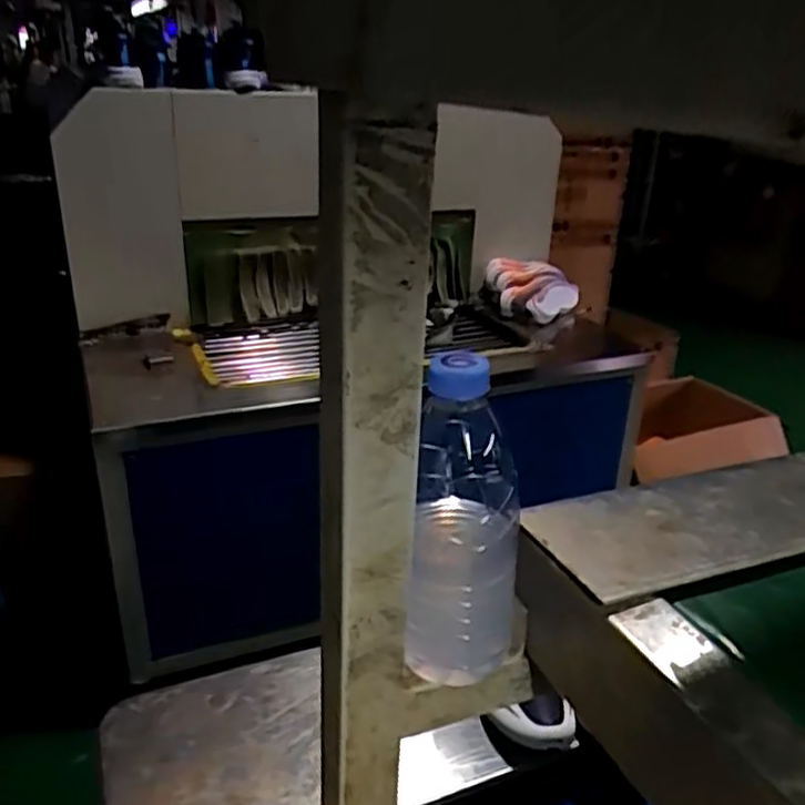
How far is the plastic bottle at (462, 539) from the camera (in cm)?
42.5
